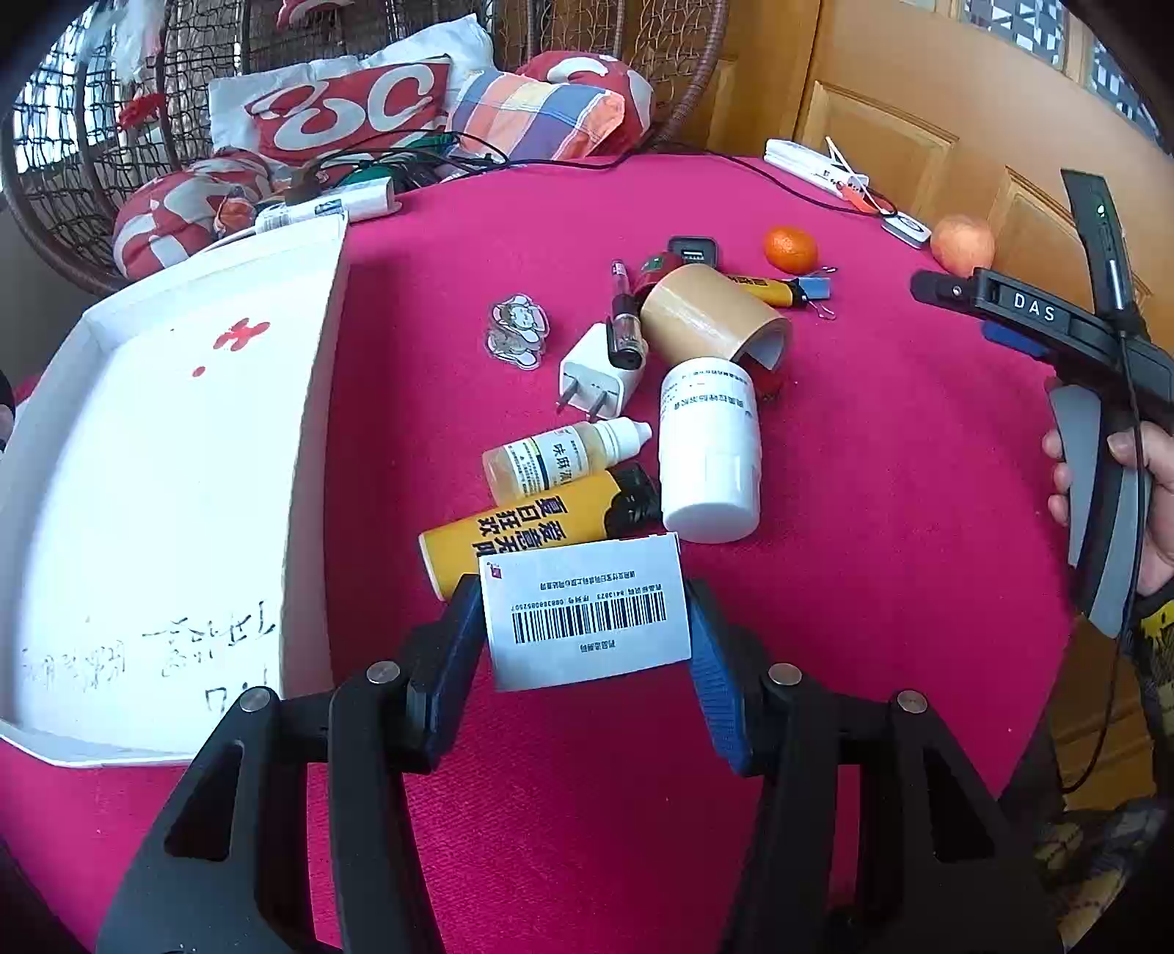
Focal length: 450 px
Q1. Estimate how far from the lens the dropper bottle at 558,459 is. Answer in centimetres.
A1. 14.7 centimetres

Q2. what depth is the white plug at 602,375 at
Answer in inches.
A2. 6.5 inches

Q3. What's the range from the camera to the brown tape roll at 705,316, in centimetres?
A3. 16.5 centimetres

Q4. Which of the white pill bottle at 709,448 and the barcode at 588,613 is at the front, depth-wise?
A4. the barcode

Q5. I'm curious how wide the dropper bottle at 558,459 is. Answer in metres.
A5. 0.018 metres

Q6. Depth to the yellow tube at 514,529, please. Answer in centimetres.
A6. 13.7 centimetres

